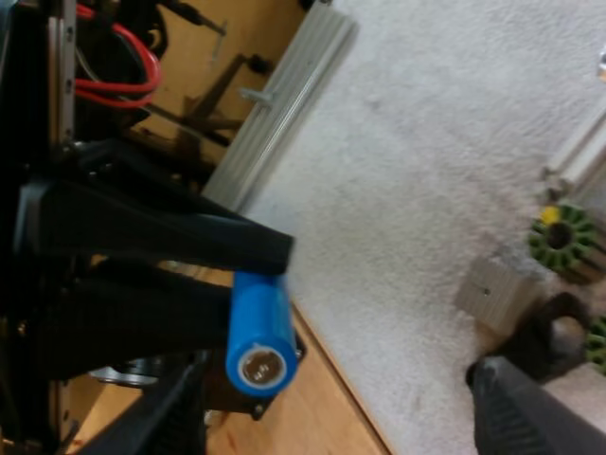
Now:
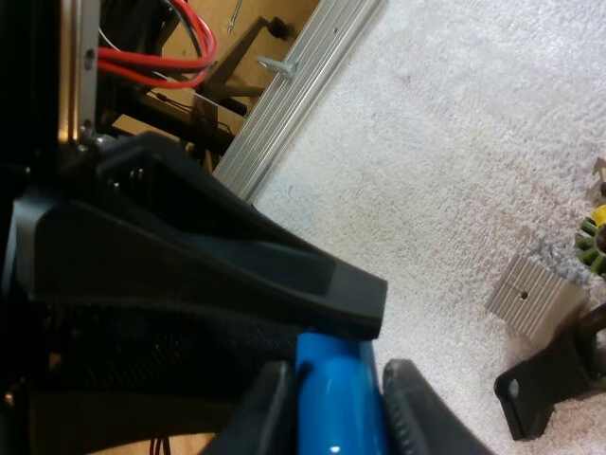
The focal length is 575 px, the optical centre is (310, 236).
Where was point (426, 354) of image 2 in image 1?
[404, 353]
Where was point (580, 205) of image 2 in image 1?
[533, 210]
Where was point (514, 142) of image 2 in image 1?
[473, 157]
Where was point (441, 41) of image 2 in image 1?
[405, 69]
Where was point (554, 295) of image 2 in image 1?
[512, 289]
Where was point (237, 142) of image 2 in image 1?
[220, 168]
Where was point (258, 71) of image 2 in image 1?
[239, 105]
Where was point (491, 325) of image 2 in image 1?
[461, 322]
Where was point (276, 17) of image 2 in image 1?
[255, 54]
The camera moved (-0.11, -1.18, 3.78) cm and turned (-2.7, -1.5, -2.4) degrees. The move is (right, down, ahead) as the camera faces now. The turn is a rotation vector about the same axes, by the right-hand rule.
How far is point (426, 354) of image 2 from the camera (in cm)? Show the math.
In image 1: (404, 353)
Lens distortion: small
Corrected for the turn = (404, 353) rotated by (2.7, 1.5, 2.4) degrees = (414, 330)
Shift in y = 330 - 354 = -24 px
Pixels from centre = 330 - 236 = 94 px
Depth = (focal length * move down - pixels from centre * move ahead) / shift = (575 * (-1.18) - 94 * 3.78) / (-24) = (-678.5 - 355.32) / (-24) = -1033.82 / (-24) = 43.1 cm
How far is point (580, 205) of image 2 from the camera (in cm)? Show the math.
In image 1: (533, 210)
Lens distortion: small
Corrected for the turn = (533, 210) rotated by (2.7, 1.5, 2.4) degrees = (553, 192)
Shift in x = 553 - 580 = -27 px
Pixels from centre = 553 - 310 = 243 px
Depth = (focal length * move right - pixels from centre * move ahead) / shift = (575 * (-0.11) - 243 * 3.78) / (-27) = (-63.25 - 918.54) / (-27) = -981.79 / (-27) = 36.4 cm
